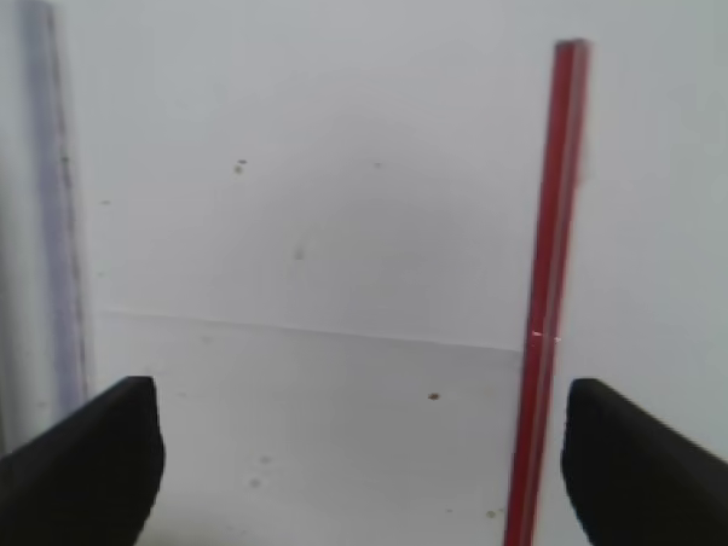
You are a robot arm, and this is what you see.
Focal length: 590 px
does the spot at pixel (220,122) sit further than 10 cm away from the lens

yes

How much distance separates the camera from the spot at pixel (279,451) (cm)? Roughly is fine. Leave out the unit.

22

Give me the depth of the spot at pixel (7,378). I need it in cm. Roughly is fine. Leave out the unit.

21

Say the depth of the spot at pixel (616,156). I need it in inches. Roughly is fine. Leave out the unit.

7

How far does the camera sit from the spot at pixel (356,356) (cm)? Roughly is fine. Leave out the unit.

21

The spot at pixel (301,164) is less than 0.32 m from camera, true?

yes

